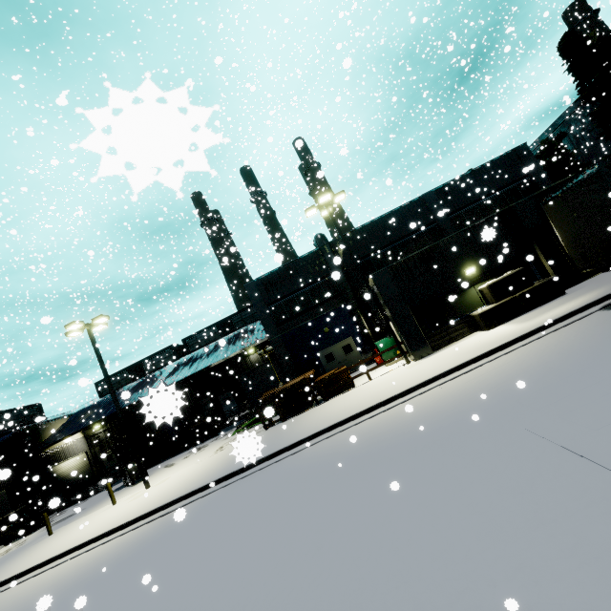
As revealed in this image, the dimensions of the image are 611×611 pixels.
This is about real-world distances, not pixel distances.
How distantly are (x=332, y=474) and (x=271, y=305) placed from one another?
18.0 m

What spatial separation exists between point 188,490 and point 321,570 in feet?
30.3

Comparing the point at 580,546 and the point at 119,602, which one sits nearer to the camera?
the point at 580,546

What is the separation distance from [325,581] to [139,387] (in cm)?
3130

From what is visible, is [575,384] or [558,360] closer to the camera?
[575,384]

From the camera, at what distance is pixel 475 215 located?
24.1m

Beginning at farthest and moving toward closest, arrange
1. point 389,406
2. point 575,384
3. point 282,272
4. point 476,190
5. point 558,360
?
point 282,272, point 476,190, point 389,406, point 558,360, point 575,384

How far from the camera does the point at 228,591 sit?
523cm

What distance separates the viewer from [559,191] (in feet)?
32.7

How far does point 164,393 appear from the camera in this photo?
1.41 m

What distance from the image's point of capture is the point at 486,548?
146 inches

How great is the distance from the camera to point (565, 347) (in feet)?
28.7

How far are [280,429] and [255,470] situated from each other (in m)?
4.07

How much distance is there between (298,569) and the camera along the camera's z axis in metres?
4.94

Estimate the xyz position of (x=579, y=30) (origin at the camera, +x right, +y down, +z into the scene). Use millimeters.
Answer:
(35393, -35640, 39531)

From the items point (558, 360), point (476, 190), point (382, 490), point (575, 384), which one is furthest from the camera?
point (476, 190)

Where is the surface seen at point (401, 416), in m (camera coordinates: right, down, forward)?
(3.00, 3.47, 9.54)

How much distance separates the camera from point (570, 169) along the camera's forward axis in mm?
37719

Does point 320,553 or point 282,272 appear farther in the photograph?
point 282,272

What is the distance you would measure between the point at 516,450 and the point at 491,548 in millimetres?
2170

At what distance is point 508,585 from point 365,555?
2020 mm

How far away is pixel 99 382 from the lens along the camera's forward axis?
120ft

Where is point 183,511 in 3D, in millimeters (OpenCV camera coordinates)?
(-1893, 3199, 4750)
